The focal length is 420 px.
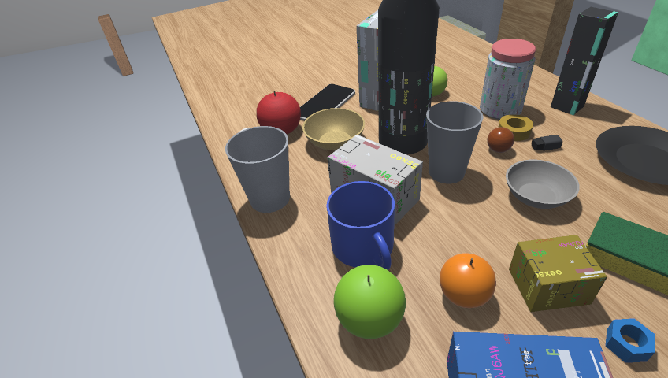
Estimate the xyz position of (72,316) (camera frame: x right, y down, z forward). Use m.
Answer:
(-0.782, 0.381, 1.260)

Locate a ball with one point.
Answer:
(500,139)

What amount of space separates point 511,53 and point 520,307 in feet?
1.411

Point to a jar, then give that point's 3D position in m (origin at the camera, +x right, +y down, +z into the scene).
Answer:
[507, 77], at (0.301, -0.193, 0.728)

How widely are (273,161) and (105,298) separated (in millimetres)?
1023

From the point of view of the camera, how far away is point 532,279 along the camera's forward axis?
47.7 cm

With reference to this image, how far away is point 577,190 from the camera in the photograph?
59.0 cm

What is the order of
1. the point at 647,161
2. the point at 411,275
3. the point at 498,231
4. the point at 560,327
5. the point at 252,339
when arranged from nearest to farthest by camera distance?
the point at 560,327 < the point at 411,275 < the point at 498,231 < the point at 647,161 < the point at 252,339

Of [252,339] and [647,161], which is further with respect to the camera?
[252,339]

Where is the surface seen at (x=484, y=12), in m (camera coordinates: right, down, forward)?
(0.684, -0.802, 1.908)

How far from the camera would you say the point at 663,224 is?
57.4 cm

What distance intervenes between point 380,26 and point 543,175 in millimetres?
336

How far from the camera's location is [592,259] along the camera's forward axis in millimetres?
475

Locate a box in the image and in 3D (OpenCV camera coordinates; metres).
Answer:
(378, 171), at (0.062, -0.025, 0.587)

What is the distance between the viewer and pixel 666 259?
0.493 m

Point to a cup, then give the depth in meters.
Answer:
(451, 142), 0.605 meters

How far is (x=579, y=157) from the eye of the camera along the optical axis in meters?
0.691

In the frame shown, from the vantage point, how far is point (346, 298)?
0.449m

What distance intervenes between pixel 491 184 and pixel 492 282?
227 mm

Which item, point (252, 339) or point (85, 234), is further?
point (85, 234)

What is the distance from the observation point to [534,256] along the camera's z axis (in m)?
0.485
